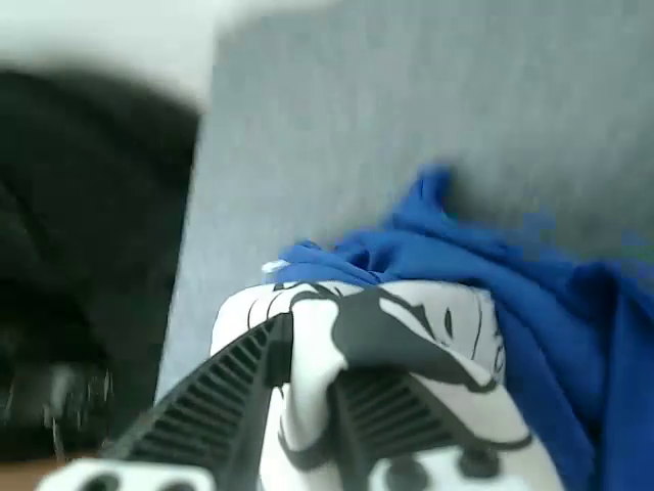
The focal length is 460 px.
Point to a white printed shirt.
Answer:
(409, 327)

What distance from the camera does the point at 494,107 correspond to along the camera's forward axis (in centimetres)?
35.3

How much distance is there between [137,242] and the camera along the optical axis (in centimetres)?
80.9

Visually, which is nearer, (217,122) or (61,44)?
(217,122)

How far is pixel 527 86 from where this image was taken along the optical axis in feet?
1.13

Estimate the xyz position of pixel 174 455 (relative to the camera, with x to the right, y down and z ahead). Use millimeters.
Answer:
(-26, 36, 81)

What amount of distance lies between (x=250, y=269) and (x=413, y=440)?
0.36 m

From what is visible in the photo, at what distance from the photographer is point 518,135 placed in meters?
0.34

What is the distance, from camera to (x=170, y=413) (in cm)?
9.1

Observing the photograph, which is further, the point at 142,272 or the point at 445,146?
the point at 142,272

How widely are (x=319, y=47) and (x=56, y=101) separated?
0.42 metres

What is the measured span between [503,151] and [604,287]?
0.414 ft

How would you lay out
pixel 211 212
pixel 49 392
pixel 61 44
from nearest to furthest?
1. pixel 211 212
2. pixel 61 44
3. pixel 49 392

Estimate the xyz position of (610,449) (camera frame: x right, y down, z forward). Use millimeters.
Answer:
(153, 109, 248)

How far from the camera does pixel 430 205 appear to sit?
1.086 feet

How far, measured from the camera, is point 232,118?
1.631 feet

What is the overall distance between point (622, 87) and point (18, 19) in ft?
2.02

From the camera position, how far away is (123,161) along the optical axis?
28.49 inches
